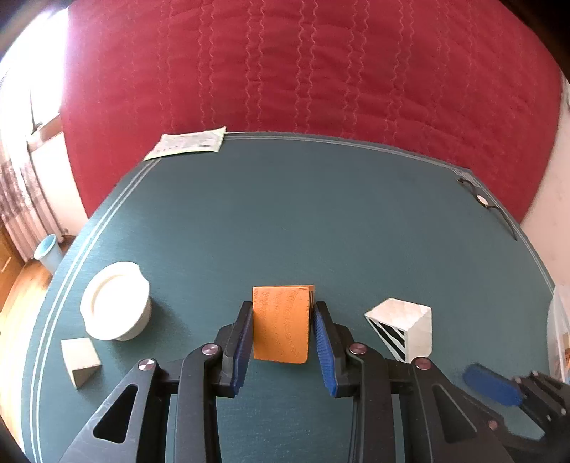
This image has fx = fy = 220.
which one closer to camera, pixel [309, 272] or pixel [242, 399]?
Of pixel [309, 272] and pixel [242, 399], nearest the camera position is pixel [242, 399].
Depth to pixel [150, 208], please.
Pixel [150, 208] lies at roughly 21.8 cm from the camera.
depth of pixel [358, 328]
The camera sees pixel [358, 328] at a depth of 14.1 cm.
I'd like the distance from the camera to pixel [344, 385].
Pixel [344, 385] has a depth from the camera of 6.5 cm.
Check whether pixel [255, 282] lies at a greater depth than pixel [420, 138]. Yes or no?
No.
Can you estimate how far pixel [242, 399] is from pixel [420, 138]?
Straight-line distance, pixel [420, 138] to pixel [242, 399]: 55.8 cm.
